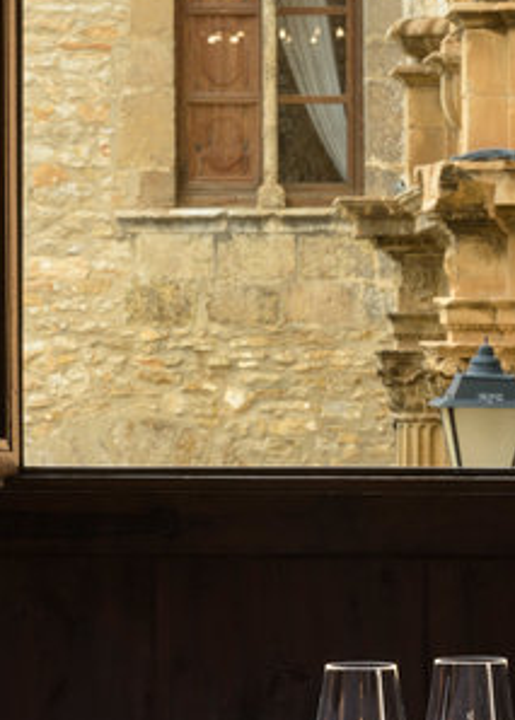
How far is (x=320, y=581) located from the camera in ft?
20.9

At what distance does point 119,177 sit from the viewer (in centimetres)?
667

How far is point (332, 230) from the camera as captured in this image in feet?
22.1

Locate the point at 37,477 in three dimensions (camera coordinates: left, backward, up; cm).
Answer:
(35, -638, -19)

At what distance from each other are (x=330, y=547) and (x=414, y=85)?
822mm

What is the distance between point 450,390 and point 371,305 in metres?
0.24

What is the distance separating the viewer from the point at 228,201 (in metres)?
6.76

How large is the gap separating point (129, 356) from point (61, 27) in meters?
0.56

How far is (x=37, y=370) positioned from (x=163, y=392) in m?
0.25

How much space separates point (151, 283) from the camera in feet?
22.1

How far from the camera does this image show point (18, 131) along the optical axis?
635 centimetres

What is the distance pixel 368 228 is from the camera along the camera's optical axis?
6.72m

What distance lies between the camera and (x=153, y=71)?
6756mm

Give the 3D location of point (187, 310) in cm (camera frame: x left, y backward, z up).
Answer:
(12, -676, 8)

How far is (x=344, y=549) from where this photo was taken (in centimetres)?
638

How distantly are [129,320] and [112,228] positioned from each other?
17cm

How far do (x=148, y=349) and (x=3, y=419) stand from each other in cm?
100

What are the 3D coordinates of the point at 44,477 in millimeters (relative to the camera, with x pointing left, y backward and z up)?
(339, -6376, -187)
